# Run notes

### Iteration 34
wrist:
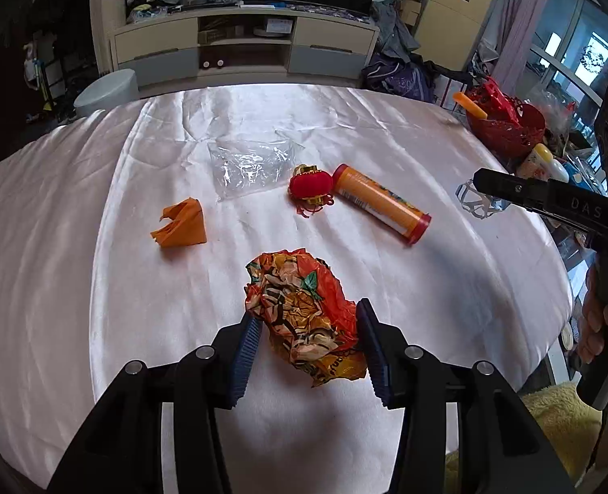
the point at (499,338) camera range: 178 mm.

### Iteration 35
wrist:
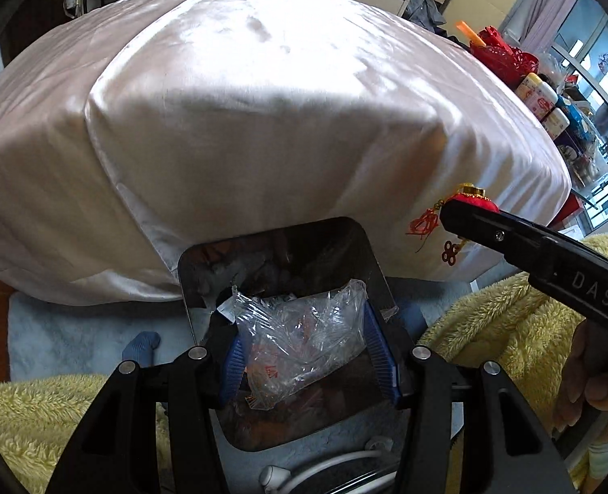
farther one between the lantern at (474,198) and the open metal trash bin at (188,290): The open metal trash bin.
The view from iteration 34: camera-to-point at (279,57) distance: 1197 mm.
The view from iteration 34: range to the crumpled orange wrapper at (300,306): 92 mm.
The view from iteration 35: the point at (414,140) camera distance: 138 mm.
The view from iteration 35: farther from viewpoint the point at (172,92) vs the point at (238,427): The point at (238,427).
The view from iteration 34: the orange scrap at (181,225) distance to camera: 154 mm.
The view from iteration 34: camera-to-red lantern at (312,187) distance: 206 mm.
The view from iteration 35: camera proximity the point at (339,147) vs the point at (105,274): The point at (339,147).
